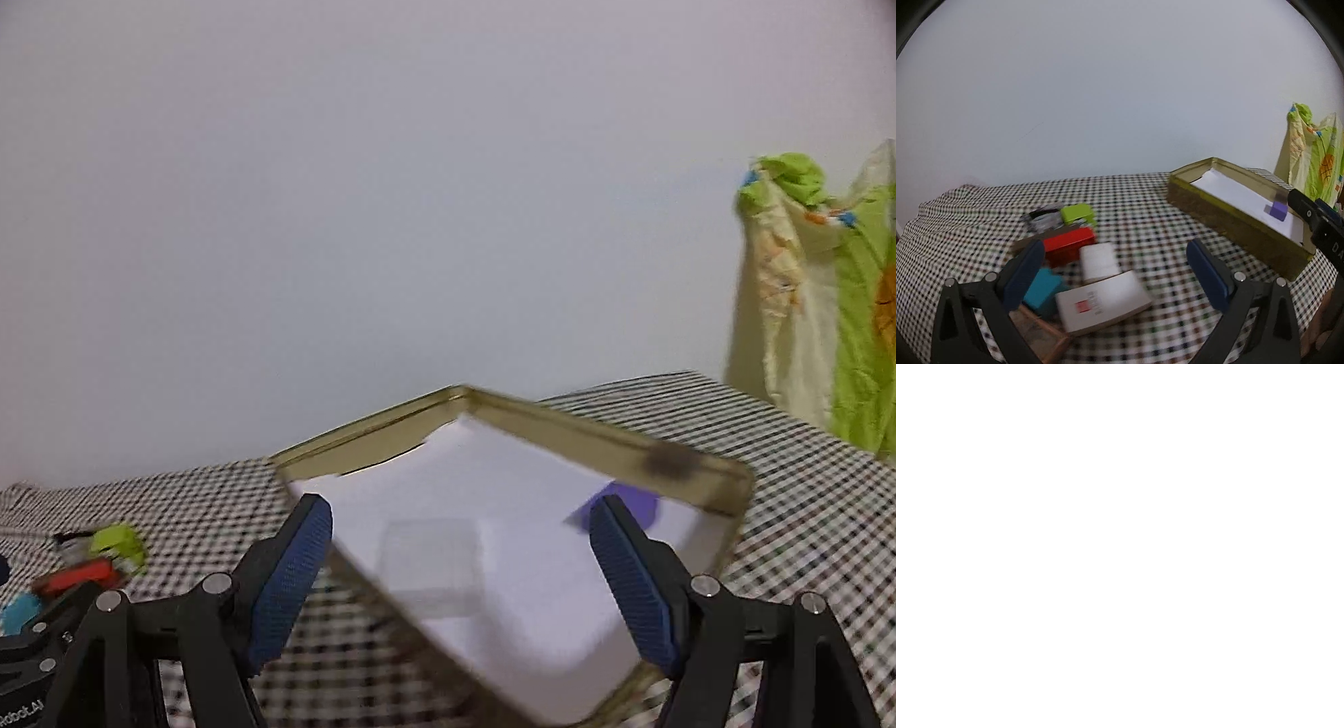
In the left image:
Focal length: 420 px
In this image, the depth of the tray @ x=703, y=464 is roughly 217 millimetres.
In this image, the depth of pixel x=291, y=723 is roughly 125 millimetres.
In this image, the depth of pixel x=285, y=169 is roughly 356 millimetres.
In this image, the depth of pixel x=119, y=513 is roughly 306 millimetres.
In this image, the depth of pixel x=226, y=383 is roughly 397 millimetres.
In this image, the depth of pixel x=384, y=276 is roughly 403 millimetres.
